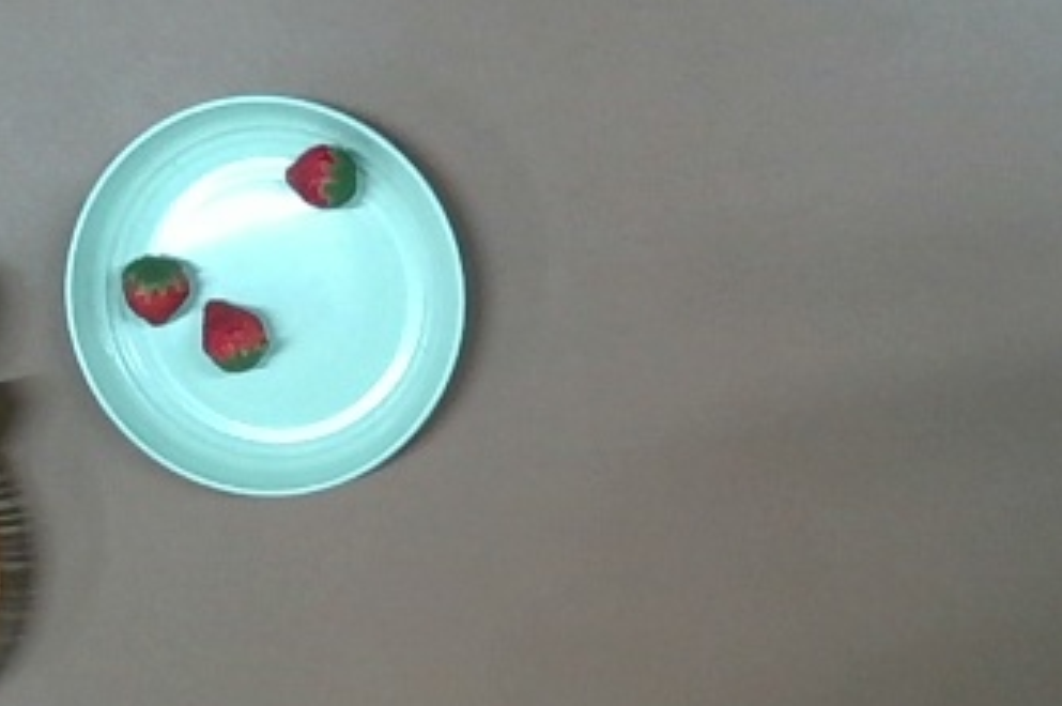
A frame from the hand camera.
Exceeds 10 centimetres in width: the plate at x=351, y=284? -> Yes
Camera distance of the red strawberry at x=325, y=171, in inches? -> 23.3 inches
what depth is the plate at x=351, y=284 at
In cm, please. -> 63.2 centimetres
